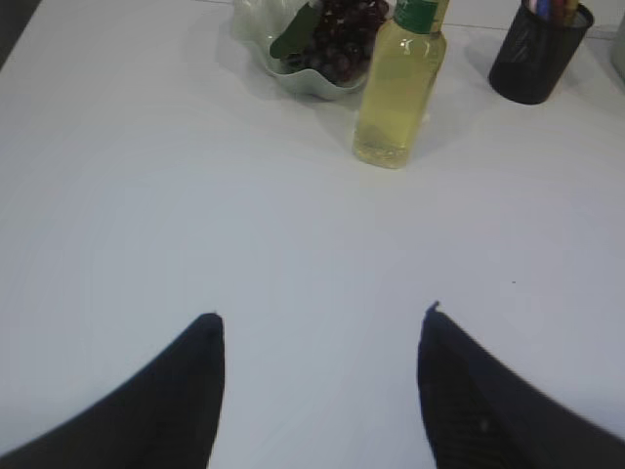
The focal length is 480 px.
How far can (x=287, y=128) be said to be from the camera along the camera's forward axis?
0.519 meters

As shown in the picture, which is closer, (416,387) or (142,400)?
(142,400)

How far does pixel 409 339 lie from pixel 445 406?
293mm

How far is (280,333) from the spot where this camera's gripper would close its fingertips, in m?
0.261

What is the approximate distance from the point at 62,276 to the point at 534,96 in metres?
0.545

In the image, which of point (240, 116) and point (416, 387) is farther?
point (240, 116)

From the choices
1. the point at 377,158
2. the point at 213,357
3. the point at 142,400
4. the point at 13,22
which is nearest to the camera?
the point at 142,400

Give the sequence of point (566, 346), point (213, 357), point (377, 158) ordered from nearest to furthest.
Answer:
1. point (213, 357)
2. point (566, 346)
3. point (377, 158)

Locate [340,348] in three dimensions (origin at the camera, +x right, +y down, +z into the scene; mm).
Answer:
(22, 100, 371)

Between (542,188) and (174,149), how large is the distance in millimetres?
380

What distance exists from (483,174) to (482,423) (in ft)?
1.516

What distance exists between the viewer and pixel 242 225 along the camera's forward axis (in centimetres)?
43.4

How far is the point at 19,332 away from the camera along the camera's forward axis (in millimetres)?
352

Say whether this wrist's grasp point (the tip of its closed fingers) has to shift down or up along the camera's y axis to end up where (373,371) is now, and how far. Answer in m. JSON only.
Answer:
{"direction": "down", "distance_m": 0.083}

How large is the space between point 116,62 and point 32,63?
0.088 meters

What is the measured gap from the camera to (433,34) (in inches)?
15.44

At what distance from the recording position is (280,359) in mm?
360

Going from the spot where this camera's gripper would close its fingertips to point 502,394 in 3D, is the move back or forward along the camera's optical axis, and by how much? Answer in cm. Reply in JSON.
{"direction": "back", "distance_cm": 3.9}

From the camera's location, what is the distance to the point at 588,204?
497 millimetres

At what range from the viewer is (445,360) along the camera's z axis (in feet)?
0.317

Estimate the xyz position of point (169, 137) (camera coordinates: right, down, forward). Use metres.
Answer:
(-0.145, -0.083, 0.490)

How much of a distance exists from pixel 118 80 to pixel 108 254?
0.230 metres

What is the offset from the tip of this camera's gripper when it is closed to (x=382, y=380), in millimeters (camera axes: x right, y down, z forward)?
(50, 89, 238)

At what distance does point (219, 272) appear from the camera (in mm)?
402

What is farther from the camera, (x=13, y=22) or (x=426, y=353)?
(x=13, y=22)

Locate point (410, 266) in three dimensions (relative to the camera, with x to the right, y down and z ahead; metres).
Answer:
(0.087, 0.042, 0.425)

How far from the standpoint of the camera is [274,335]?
37.2 centimetres
